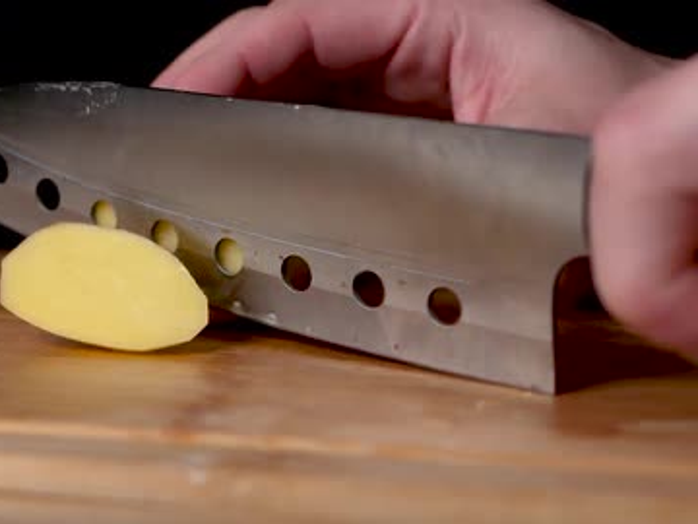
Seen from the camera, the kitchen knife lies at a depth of 18.8 inches.
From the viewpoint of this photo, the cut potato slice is 18.7 inches away.
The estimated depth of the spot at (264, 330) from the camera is 20.0 inches.
